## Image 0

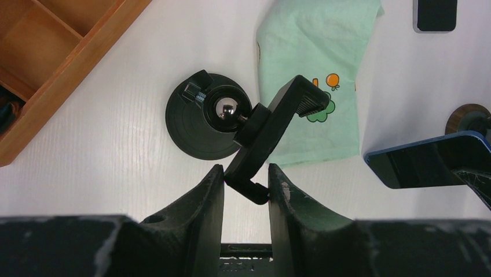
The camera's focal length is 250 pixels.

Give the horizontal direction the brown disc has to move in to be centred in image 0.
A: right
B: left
B: left
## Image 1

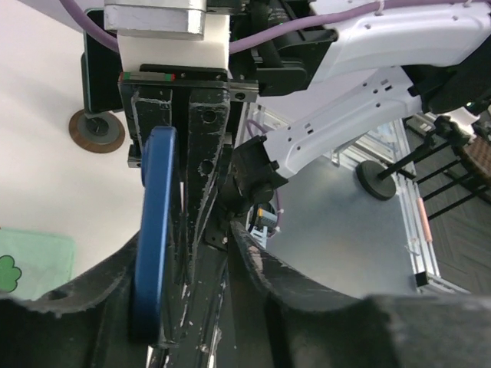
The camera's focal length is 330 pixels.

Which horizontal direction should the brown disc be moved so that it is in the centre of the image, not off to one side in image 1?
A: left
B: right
B: right
